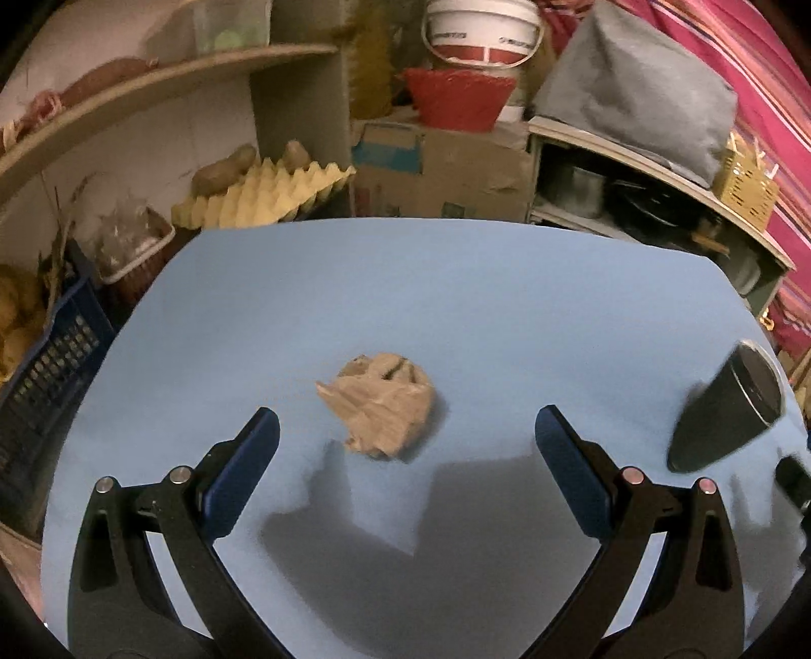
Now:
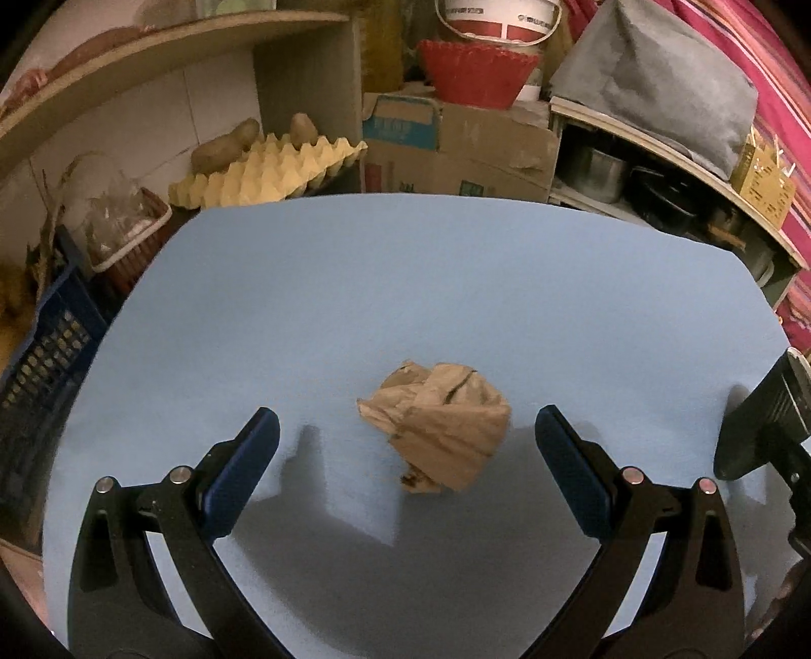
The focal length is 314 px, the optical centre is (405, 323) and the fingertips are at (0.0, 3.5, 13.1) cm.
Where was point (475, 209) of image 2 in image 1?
[455, 227]
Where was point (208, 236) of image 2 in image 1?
[208, 256]
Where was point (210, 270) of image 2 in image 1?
[209, 286]
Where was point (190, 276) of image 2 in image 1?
[192, 291]
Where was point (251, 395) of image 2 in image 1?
[250, 397]
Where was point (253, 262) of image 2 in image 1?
[247, 279]
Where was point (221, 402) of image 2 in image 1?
[221, 404]
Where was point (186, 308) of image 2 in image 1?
[188, 319]
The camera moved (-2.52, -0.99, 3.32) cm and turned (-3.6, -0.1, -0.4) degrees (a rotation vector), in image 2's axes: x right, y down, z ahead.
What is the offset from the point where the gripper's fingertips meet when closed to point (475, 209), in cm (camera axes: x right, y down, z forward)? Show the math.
Match in image 1: (455, 227)
Lens distortion: too large to triangulate
Depth ≈ 23.8 cm
Right of the camera ≈ 5.7 cm
Down from the camera ≈ -9.2 cm
Offset = (right, down, depth) - fingertips = (5.7, -9.2, 23.8) - (0.0, 3.5, 13.1) = (5.7, -12.7, 10.7) cm
If I closed now, would that point be between the fingertips? no
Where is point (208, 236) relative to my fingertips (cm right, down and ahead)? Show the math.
Match in image 1: (208, 256)
Lens distortion: too large to triangulate
Depth ≈ 23.2 cm
Right of the camera ≈ -17.6 cm
Down from the camera ≈ -7.7 cm
Offset = (right, down, depth) - fingertips = (-17.6, -7.7, 23.2) - (0.0, 3.5, 13.1) = (-17.6, -11.2, 10.1) cm
If I closed now, would that point be between the fingertips? no
